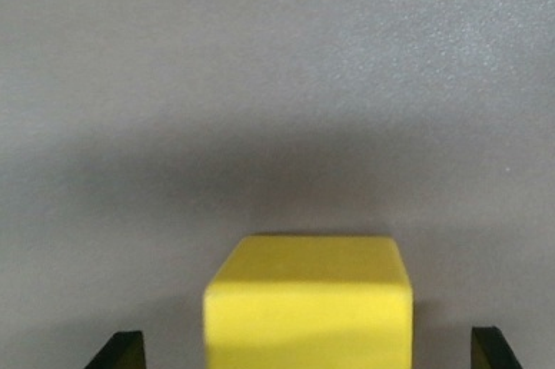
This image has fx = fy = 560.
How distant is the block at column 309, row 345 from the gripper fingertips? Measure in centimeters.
Around 3.2 cm, I'd say.

